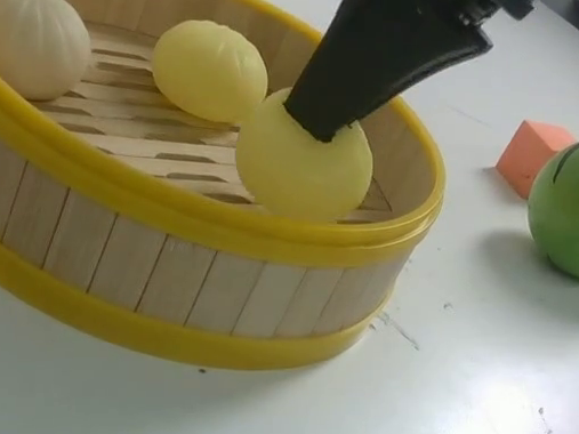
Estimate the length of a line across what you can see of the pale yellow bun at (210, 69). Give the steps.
Physical size: about 4.3 cm
Edge pixels: (186, 112), (233, 30)
Size in pixels = sqrt((233 - 186)^2 + (112 - 30)^2) = 95 px
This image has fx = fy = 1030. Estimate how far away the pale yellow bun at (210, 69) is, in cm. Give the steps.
Distance = focal length * physical size / size in pixels = 1030 * 4.3 / 95 = 46.6 cm
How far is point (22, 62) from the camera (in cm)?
41.5
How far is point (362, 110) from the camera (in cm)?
38.8
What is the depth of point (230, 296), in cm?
37.3
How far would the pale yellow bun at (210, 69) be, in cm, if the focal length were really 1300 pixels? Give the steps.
Distance = focal length * physical size / size in pixels = 1300 * 4.3 / 95 = 58.8 cm
